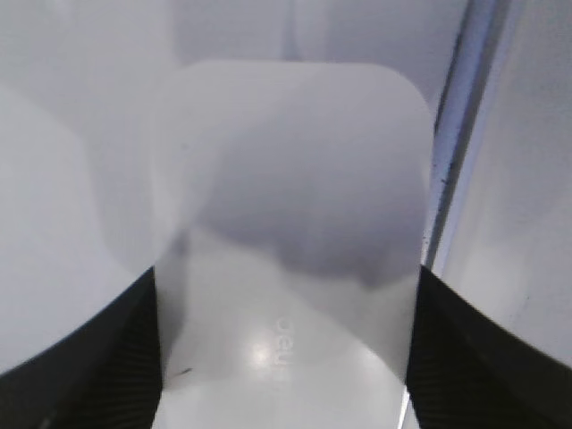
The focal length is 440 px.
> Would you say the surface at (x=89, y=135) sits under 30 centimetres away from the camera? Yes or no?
Yes.
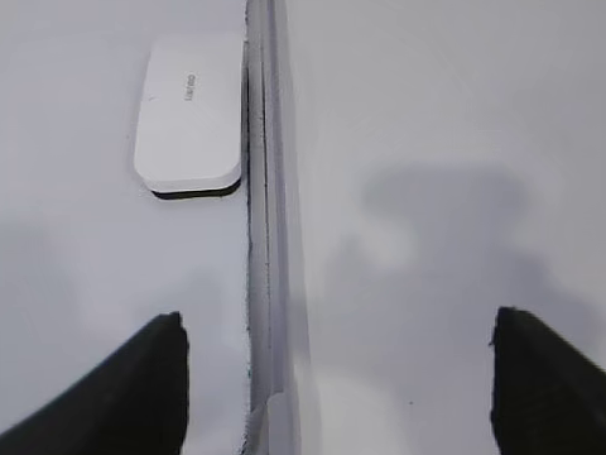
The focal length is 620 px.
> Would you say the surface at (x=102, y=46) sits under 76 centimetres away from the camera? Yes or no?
Yes.
